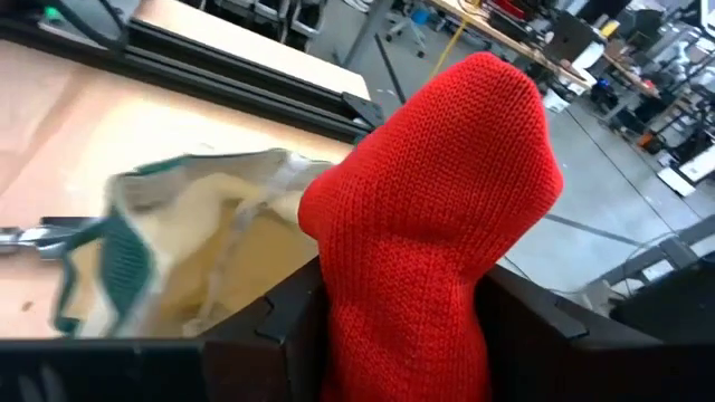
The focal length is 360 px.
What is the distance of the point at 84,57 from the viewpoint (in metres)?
0.316

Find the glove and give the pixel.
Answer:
(430, 212)

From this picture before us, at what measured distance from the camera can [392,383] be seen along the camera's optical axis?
0.076 meters

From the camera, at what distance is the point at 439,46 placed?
4030 millimetres

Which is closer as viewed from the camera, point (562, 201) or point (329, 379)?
point (329, 379)

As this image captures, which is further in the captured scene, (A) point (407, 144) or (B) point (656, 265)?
(B) point (656, 265)

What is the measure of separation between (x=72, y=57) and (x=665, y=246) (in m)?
2.576

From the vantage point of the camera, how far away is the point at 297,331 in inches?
2.61

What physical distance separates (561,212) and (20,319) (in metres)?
3.108

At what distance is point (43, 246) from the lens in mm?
207

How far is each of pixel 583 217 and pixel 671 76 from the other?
3.454m

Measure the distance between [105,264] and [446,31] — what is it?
16.695 ft

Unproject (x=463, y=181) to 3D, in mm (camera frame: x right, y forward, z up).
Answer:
(21, 74, 5)

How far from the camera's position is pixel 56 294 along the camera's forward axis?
20.2 centimetres

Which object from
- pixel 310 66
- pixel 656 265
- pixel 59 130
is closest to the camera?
pixel 59 130

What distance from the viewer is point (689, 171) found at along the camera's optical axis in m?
4.964

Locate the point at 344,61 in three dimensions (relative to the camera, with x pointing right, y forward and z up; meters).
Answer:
(-0.099, 2.446, 0.961)

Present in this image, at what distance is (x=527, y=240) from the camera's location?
2288mm
